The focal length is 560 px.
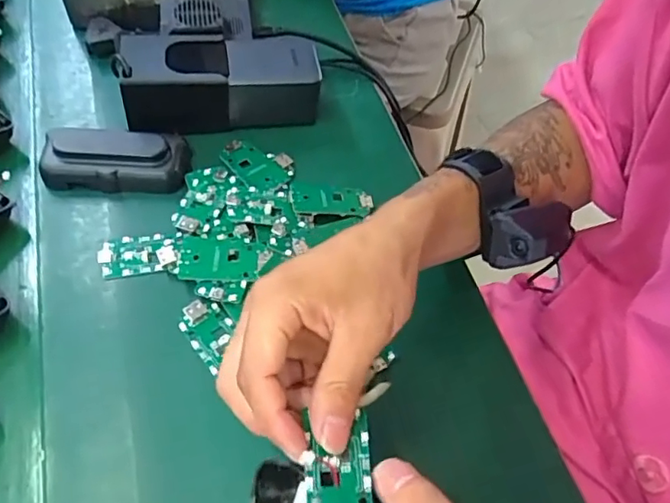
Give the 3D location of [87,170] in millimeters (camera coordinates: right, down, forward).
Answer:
(-185, -61, 411)

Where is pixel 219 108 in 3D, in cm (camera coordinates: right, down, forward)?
(-9.3, -11.6, 44.7)

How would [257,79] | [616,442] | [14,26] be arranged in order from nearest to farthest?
[616,442] < [257,79] < [14,26]

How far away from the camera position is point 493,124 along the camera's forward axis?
5.743 feet

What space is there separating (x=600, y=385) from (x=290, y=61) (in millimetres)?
342

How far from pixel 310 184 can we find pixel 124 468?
23.7 cm

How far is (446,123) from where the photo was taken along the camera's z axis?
0.884 m

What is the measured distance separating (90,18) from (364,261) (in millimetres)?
405

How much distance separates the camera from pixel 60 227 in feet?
1.327

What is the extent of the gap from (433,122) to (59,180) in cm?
60.2

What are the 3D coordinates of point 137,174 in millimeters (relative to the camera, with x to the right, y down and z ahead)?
(-149, -58, 417)

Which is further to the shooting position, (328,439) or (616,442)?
(616,442)

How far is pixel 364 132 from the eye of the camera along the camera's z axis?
49.4 cm

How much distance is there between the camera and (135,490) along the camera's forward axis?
1.005 feet

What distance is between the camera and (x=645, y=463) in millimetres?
364

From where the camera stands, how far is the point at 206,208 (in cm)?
41.1

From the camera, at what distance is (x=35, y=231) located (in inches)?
16.27

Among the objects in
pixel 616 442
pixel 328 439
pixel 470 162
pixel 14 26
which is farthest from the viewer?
pixel 14 26

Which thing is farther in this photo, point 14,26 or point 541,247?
point 14,26

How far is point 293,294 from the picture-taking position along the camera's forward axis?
10.31 inches

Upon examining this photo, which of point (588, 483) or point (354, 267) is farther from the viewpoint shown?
point (588, 483)

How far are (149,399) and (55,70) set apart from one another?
0.322 metres

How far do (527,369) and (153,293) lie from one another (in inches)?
11.97
